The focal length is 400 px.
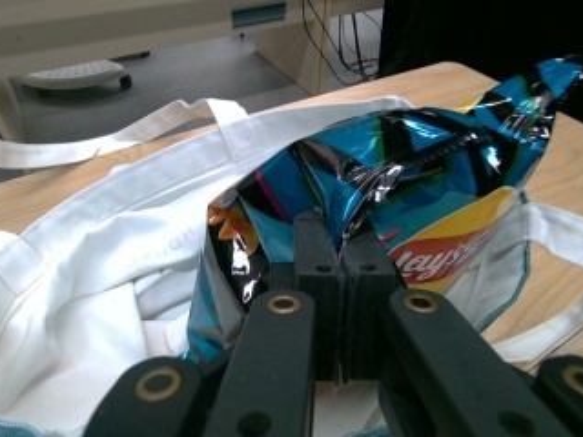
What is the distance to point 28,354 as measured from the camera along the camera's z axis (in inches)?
7.78

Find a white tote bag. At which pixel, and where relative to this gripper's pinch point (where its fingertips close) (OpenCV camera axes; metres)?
(82, 264), offset (-0.144, 0.023, 0.140)

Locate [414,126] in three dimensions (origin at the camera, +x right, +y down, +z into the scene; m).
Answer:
(0.039, -0.029, 0.125)

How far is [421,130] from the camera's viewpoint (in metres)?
0.122

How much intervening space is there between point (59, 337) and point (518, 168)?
24.5 centimetres

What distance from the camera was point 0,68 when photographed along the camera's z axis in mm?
1135

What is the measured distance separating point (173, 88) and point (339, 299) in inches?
73.64

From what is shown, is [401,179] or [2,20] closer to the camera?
[401,179]

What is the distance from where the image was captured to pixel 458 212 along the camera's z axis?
12.7cm

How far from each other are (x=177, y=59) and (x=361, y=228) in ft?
6.959

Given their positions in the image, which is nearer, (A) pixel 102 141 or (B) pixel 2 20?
(A) pixel 102 141

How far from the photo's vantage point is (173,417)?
5.0cm

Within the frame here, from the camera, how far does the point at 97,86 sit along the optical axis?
1.764 metres

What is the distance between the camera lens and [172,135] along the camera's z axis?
1.417 feet

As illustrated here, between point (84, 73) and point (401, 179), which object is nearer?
point (401, 179)

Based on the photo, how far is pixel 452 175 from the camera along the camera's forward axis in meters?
0.119

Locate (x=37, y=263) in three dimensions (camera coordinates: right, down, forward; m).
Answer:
(-0.151, 0.027, 0.232)

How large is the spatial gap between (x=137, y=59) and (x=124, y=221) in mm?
1971
